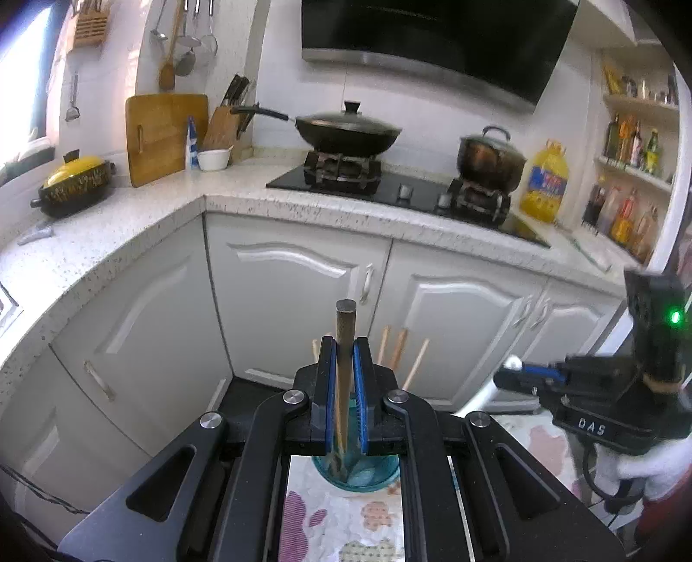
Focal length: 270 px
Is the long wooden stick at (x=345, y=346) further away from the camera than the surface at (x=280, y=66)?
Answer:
No.
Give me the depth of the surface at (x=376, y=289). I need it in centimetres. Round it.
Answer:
Approximately 63cm.
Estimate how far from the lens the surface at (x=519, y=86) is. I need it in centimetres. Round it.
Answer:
It's roughly 60cm from the lens.
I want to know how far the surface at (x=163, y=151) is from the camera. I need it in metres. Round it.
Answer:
0.61m from the camera.
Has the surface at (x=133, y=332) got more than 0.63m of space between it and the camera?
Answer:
No.
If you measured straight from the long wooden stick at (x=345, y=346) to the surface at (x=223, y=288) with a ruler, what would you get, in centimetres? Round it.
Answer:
Approximately 66cm.
